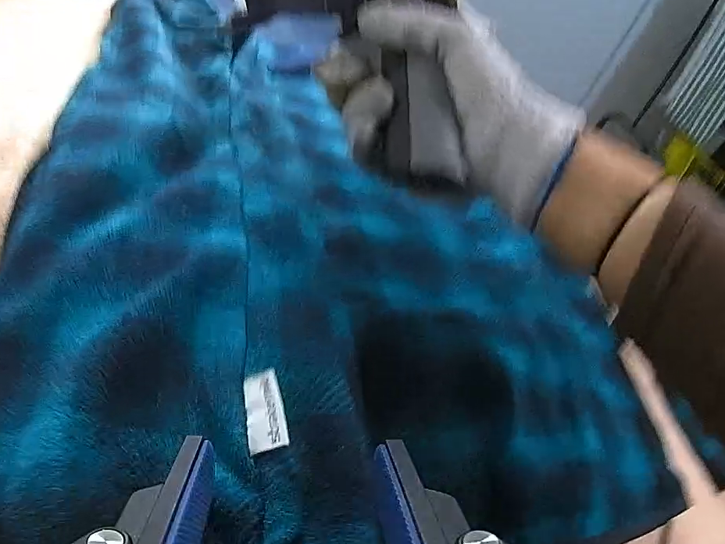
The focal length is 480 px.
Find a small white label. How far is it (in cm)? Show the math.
Location: (264, 412)
Edge pixels: (258, 372), (269, 451)
Size in the image = sqrt((269 - 258)**2 + (451 - 372)**2) = 80 px
Real size ~ 2.7 cm
Distance from the camera = focal length * real size / size in the image = 480 * 2.7 / 80 = 16.2 cm
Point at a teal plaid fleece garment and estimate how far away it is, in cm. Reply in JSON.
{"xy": [211, 272], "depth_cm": 18.1}
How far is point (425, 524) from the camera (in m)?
0.08
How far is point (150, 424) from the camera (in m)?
0.14
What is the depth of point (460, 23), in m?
0.16
